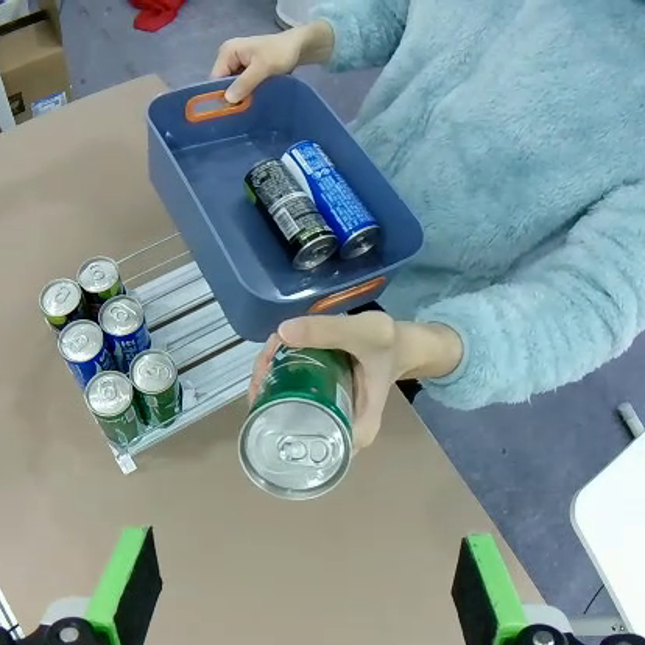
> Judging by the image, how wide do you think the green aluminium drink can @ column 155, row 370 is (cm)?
My estimate is 4.9 cm.
